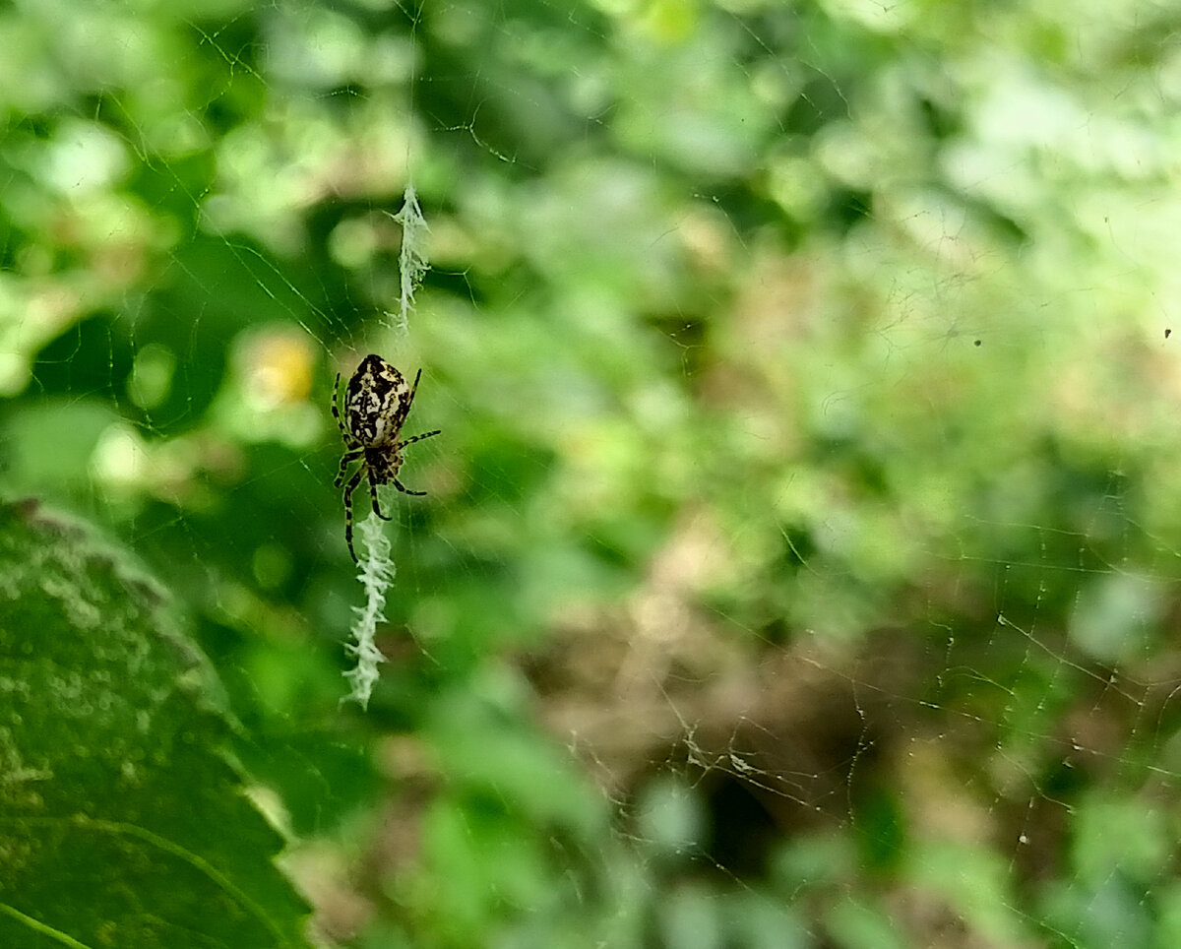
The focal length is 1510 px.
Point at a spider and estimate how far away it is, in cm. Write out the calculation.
Location: (374, 430)
Edge pixels: (358, 560), (379, 357)
Span in pixels = √((379 - 358)² + (560 - 357)²) = 204 px
Physical span ≈ 1.8 cm
Depth = focal length · physical span / span in pixels = 1510 · 1.8 / 204 = 13.3 cm
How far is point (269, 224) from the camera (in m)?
0.120
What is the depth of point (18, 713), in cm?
11.4
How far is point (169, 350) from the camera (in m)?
0.117
